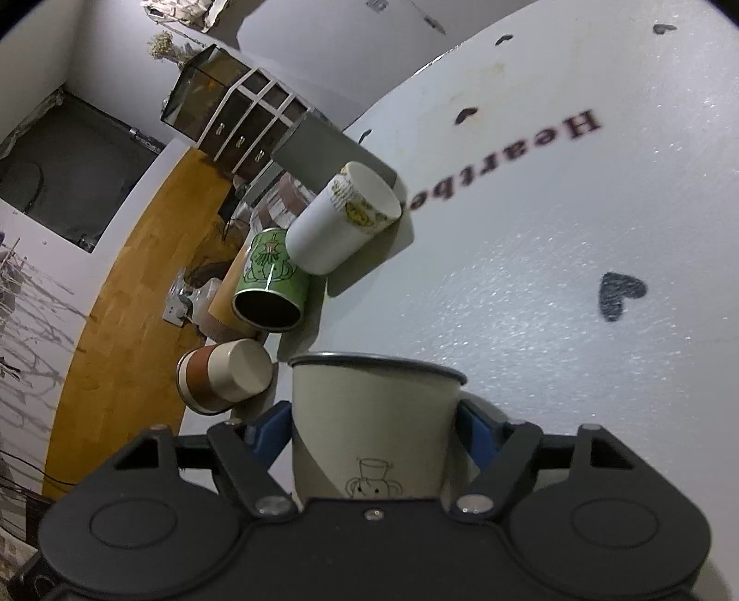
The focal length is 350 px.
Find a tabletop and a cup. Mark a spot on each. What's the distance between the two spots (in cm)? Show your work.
Tabletop: at (554, 277), depth ≈ 16.2 cm
Cup: at (374, 416), depth ≈ 10.7 cm
Gap in the image plane ≈ 10.7 cm
Depth gap = 16.2 - 10.7 = 5.5 cm
Straight-line distance = √(gap in the image plane² + depth gap²) = √(10.7² + 5.5²) = 12.0 cm
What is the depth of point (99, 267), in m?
0.975
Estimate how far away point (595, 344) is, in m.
0.131
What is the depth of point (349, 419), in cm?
10.7
